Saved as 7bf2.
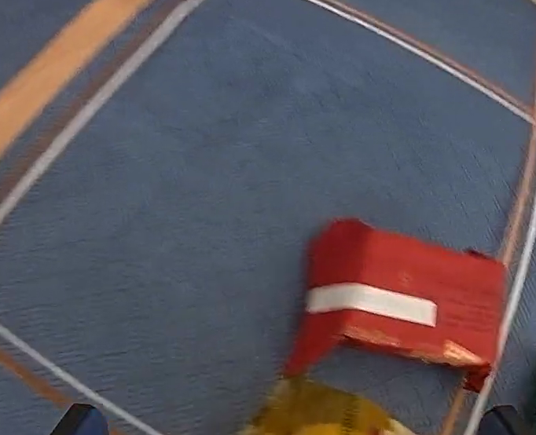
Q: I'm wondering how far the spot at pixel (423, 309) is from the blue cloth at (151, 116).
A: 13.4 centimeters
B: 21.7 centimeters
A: A
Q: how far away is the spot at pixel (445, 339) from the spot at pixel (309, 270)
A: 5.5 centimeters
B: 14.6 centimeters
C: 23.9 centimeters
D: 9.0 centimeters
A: A
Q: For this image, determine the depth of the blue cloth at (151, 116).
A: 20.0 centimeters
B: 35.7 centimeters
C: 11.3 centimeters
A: A
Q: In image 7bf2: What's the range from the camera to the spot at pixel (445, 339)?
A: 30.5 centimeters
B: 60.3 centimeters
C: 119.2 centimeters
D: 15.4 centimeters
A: D
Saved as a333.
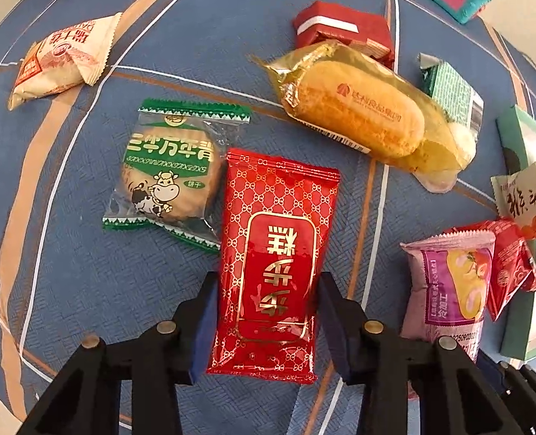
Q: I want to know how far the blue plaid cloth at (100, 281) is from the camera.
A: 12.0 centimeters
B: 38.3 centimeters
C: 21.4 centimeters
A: A
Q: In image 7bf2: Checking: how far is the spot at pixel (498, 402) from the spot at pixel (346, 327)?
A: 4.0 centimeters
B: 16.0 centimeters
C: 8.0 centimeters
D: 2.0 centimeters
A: C
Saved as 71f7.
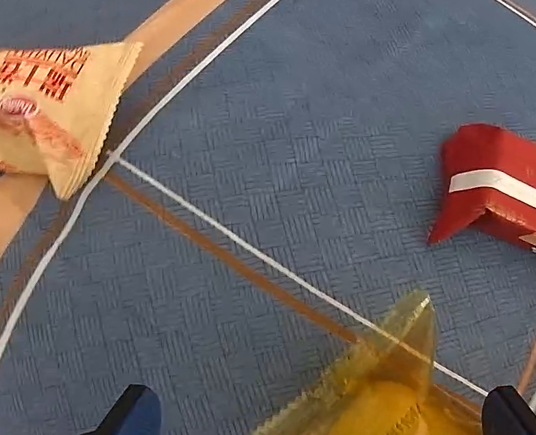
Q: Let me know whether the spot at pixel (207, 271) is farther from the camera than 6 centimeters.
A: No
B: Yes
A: B
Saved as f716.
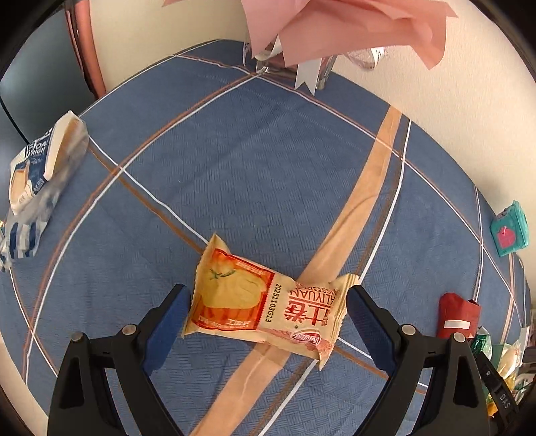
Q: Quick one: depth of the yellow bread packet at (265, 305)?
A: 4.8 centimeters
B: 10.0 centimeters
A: B
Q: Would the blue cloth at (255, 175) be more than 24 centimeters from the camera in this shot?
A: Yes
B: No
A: B
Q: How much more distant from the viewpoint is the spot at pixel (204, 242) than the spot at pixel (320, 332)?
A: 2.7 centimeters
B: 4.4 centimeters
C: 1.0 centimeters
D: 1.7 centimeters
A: B
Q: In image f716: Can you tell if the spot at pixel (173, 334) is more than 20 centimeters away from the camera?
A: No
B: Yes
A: A
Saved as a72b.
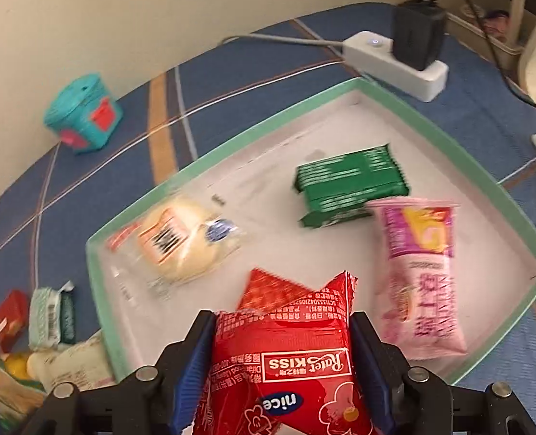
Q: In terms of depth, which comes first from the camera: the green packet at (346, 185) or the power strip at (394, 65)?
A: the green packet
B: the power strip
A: A
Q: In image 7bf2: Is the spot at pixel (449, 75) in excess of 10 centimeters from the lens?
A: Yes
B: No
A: A
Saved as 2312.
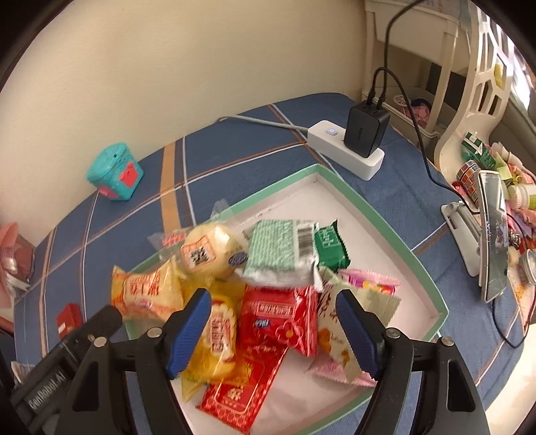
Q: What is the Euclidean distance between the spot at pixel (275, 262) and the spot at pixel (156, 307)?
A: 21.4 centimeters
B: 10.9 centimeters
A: B
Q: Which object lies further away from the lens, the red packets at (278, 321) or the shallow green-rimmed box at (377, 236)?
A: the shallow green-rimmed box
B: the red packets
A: A
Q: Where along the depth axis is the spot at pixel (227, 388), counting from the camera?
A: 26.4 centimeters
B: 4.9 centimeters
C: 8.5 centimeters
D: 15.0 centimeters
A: D
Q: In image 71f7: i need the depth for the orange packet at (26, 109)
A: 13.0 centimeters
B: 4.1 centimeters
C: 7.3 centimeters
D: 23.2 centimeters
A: A
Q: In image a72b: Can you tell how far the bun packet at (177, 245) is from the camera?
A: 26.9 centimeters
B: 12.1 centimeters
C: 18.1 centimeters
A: C
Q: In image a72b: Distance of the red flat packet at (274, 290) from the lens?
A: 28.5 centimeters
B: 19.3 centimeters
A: B
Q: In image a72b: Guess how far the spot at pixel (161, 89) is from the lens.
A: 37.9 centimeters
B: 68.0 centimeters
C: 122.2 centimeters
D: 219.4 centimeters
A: A
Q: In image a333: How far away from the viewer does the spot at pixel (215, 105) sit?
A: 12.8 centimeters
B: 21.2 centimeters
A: A
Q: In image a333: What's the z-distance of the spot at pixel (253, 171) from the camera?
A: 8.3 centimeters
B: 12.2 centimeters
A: B
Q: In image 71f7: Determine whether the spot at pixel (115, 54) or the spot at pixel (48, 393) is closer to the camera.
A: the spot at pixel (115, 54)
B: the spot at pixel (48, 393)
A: B
